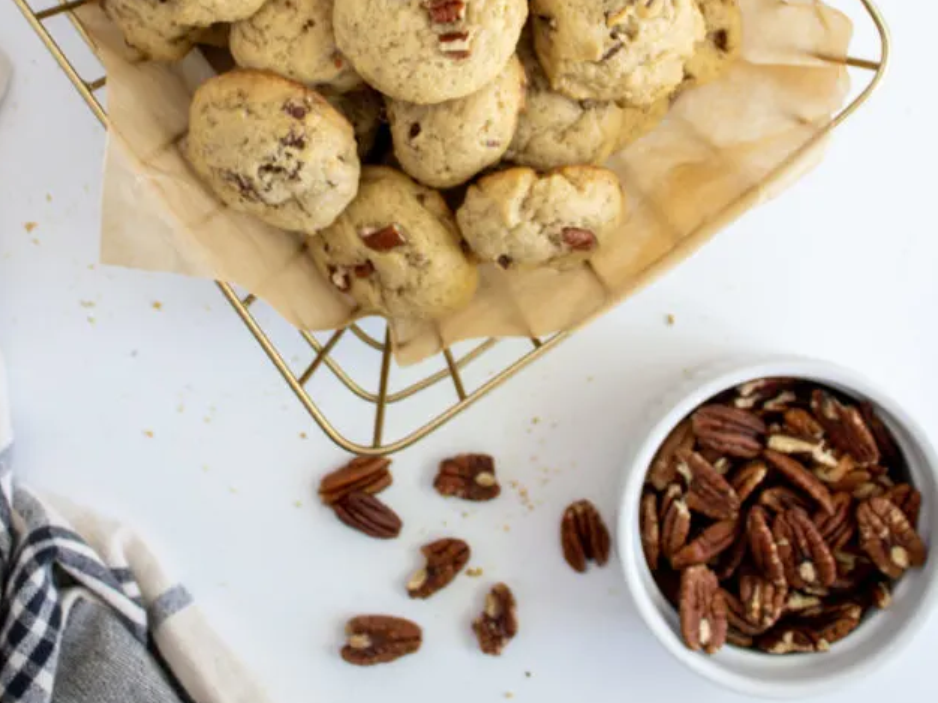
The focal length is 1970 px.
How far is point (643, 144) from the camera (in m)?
0.676
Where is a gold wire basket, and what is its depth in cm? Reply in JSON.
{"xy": [363, 351], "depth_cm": 71.4}
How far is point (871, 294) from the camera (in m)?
0.721
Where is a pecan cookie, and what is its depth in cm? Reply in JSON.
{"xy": [430, 5], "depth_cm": 59.9}
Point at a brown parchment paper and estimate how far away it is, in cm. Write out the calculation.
Position in the image: (657, 173)
Edge pixels: (86, 18), (833, 12)
Size in the image = sqrt((833 - 86)**2 + (18 - 12)**2) = 747 px
True size ~ 24.9 cm
Distance = focal length * true size / size in the image = 1970 * 24.9 / 747 = 65.7 cm
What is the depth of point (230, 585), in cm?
72.5
